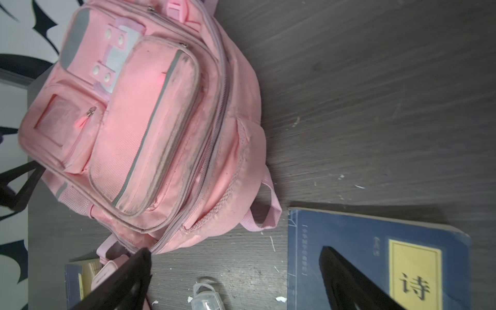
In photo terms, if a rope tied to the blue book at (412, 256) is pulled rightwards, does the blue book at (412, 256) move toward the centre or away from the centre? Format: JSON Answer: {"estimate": "away from the centre"}
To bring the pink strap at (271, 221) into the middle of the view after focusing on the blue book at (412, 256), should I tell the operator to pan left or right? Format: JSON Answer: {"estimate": "left"}
